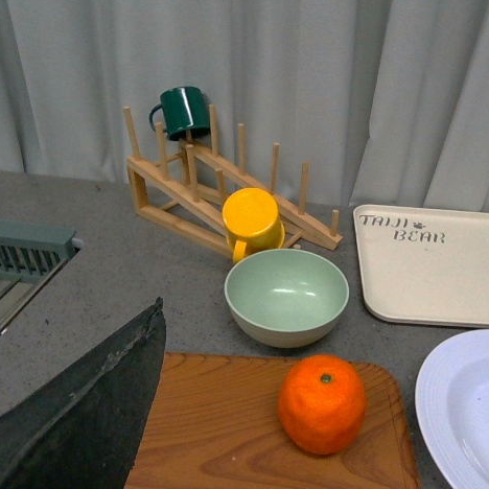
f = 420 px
A grasp on the orange requires a jaw opening of about 71 millimeters.
Depth comparison of the plate and the orange: the farther is the plate.
